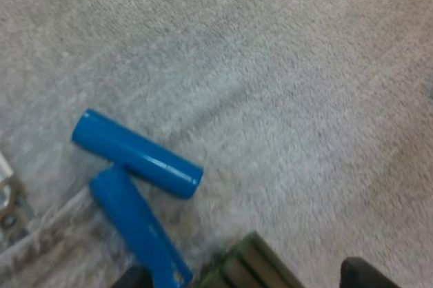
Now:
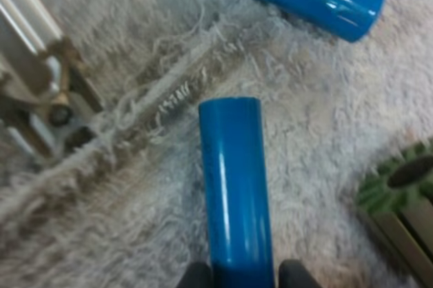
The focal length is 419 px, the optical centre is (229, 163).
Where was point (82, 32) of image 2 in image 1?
[27, 171]
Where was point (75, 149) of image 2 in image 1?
[15, 242]
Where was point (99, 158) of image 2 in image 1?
[29, 248]
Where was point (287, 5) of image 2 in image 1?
[155, 152]
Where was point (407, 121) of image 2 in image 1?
[248, 220]
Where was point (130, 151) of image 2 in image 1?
[51, 242]
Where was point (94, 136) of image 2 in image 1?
[28, 233]
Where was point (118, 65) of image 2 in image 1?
[48, 190]
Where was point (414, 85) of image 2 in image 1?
[252, 197]
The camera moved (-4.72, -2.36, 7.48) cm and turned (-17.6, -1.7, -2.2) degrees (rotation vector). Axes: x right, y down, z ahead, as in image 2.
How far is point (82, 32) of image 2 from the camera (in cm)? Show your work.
Match in image 1: (27, 171)
Lens distortion: small
Corrected for the turn = (27, 171) rotated by (17.6, 1.7, 2.2) degrees = (36, 32)
Shift in x = 36 - 82 = -46 px
Pixels from centre = 36 - 229 = -193 px
Depth = (focal length * move right - pixels from centre * move ahead) / shift = (419 * (-4.72) - (-193) * 7.48) / (-46) = (-1977.68 - (-1443.64)) / (-46) = -534.04 / (-46) = 11.6 cm
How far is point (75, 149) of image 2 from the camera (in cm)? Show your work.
Match in image 1: (15, 242)
Lens distortion: small
Corrected for the turn = (15, 242) rotated by (17.6, 1.7, 2.2) degrees = (32, 104)
Shift in y = 104 - 149 = -45 px
Pixels from centre = 104 - 163 = -59 px
Depth = (focal length * move down - pixels from centre * move ahead) / shift = (419 * (-2.36) - (-59) * 7.48) / (-45) = (-988.84 - (-441.32)) / (-45) = -547.52 / (-45) = 12.2 cm
